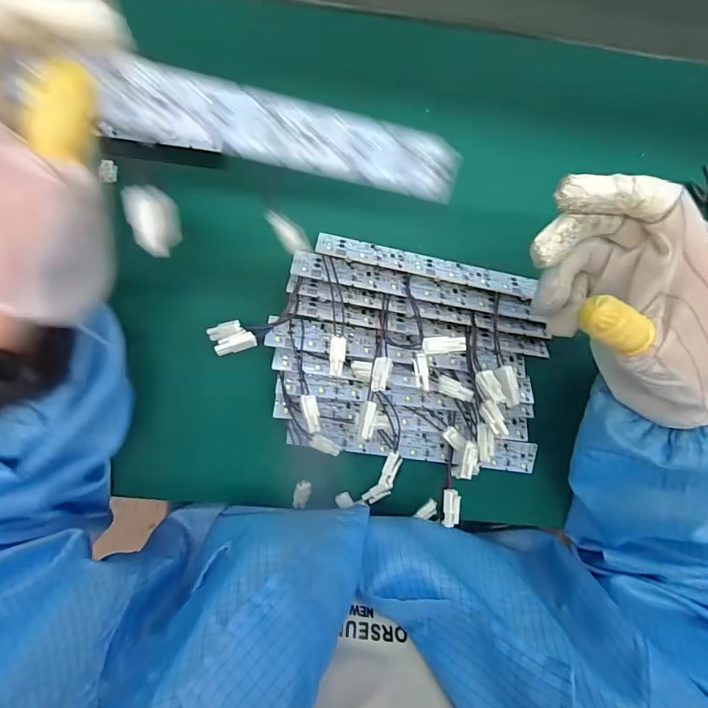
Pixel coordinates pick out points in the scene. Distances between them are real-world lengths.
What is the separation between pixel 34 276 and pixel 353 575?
0.215m

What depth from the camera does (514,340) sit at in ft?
1.059

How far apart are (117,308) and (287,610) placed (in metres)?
0.227

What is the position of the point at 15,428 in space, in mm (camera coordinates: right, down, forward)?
(-183, 40, 234)

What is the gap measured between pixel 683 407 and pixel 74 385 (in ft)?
1.075

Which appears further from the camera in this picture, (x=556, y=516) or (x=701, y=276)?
(x=556, y=516)

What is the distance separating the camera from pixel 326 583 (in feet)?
0.747

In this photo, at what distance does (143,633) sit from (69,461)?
0.126 m

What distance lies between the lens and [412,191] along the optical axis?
0.221 metres

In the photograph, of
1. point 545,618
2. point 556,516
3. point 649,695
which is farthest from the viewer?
point 556,516

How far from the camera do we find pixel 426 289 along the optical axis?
311mm

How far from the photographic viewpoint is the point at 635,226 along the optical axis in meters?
0.220

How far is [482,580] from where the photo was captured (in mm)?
297

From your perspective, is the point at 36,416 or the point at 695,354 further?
the point at 36,416

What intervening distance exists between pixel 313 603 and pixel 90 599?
5.43 inches

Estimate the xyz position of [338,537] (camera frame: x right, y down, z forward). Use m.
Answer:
(-0.010, 0.112, 0.264)

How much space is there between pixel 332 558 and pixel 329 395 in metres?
0.111

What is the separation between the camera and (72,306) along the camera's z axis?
0.690ft

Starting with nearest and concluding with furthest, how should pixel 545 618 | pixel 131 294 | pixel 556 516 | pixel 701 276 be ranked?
pixel 701 276 < pixel 545 618 < pixel 131 294 < pixel 556 516

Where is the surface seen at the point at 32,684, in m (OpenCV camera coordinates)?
(-0.155, 0.160, 0.209)

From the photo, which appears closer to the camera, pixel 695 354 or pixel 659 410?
pixel 695 354

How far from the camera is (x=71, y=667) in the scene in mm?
226

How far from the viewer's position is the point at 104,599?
25.6 centimetres
